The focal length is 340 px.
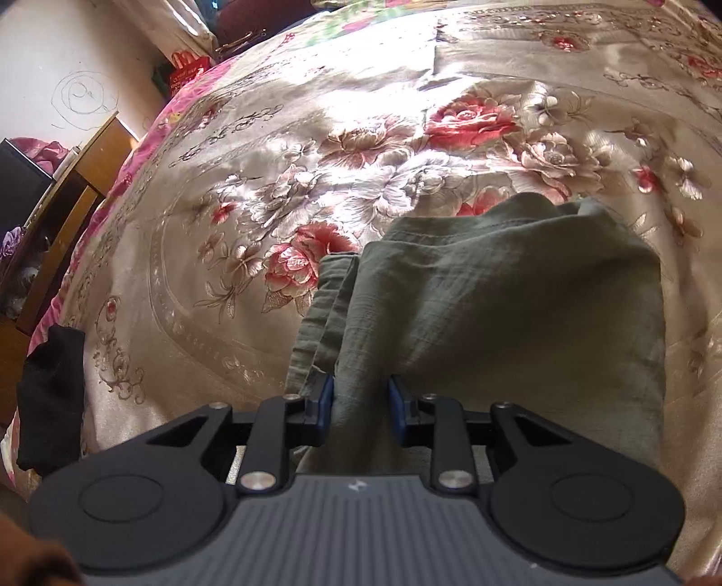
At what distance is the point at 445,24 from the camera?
0.43m

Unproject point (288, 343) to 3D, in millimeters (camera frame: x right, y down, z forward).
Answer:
(-47, 26, 223)

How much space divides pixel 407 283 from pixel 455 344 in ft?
0.11

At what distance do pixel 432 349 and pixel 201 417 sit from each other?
0.282ft

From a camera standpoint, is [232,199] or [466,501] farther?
[232,199]

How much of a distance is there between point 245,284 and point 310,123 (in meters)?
0.25

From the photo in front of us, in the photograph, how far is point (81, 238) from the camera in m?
0.64

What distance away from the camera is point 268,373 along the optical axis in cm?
22.3

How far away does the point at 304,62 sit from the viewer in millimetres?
544

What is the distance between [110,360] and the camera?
31.3cm

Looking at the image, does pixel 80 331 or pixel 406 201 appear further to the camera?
pixel 80 331

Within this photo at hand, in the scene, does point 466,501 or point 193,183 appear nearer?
point 466,501

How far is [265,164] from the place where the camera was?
363 mm

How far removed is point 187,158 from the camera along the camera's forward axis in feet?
1.50

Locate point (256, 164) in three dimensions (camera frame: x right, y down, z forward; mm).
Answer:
(-124, -172, 372)

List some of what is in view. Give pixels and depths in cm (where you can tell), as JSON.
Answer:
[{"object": "wooden cabinet", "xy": [67, 216]}, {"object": "black cloth", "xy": [49, 397]}, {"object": "floral bedspread", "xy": [270, 180], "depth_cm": 34.0}]

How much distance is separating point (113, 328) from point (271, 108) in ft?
1.31

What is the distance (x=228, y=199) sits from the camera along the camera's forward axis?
1.131 feet
